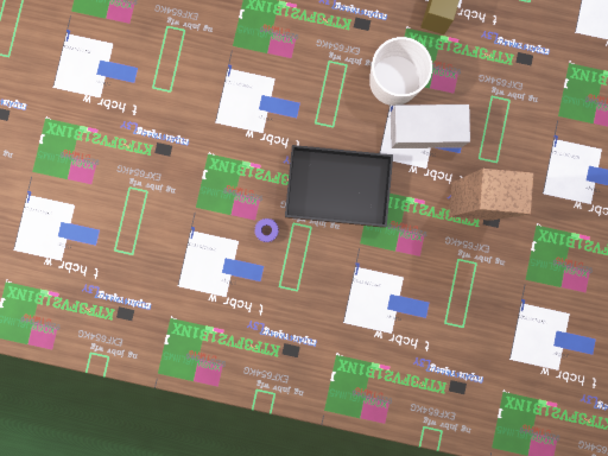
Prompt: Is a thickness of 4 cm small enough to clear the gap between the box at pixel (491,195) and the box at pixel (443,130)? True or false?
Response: True

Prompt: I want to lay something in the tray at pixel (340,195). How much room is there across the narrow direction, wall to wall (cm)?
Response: 10

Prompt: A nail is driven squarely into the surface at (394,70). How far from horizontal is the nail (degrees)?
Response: 90

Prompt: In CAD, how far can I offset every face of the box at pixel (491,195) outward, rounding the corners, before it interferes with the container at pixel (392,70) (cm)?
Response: 14

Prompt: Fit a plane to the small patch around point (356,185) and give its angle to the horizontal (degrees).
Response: 0

